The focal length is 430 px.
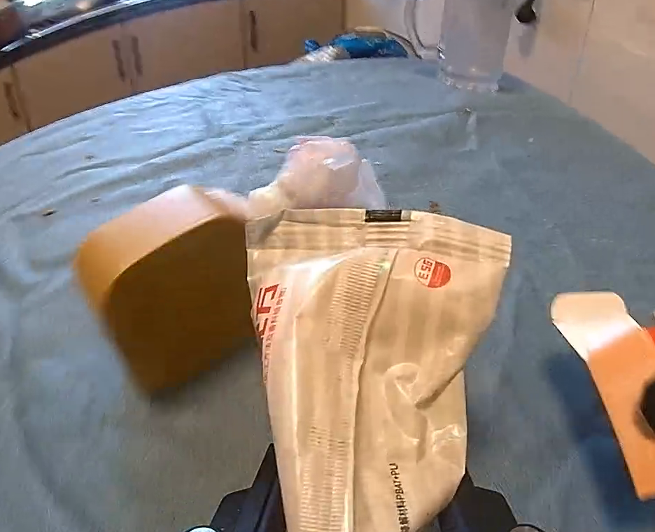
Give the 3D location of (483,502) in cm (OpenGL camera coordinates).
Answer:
(3.3, -5.0, -7.8)

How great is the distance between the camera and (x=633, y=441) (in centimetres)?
9.9

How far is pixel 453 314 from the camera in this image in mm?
95

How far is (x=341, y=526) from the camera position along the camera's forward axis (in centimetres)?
6.9

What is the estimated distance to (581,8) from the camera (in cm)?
49.9

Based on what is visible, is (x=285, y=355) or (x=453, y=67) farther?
(x=453, y=67)

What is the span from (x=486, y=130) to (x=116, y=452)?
364 mm

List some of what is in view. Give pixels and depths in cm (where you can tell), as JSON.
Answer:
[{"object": "white printed packet", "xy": [367, 368], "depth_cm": 9.0}, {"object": "glass pitcher", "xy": [472, 32]}]

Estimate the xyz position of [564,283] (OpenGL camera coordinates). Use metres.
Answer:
(0.126, -0.005, -0.206)

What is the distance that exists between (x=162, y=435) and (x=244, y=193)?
0.530 feet

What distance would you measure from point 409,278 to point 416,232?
0.015 m

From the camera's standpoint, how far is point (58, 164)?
0.324 metres

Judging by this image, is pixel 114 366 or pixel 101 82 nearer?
pixel 114 366

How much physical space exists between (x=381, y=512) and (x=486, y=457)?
80 millimetres

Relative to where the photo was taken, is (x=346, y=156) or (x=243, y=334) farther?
(x=346, y=156)

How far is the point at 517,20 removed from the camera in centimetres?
61.3

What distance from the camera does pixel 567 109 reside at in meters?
0.445

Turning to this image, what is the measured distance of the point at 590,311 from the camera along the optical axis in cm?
14.4
